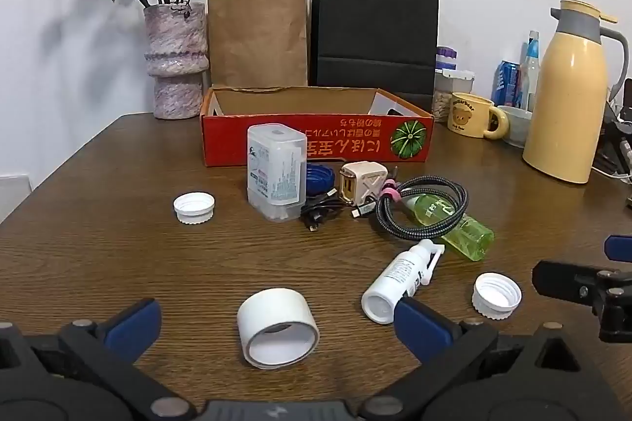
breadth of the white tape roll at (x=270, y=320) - 4.2 cm
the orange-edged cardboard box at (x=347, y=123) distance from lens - 47.2 cm
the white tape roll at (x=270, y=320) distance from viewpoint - 18.8 cm
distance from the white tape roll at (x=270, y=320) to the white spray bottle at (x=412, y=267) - 12.0 cm
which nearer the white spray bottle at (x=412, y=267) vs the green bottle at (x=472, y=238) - The white spray bottle
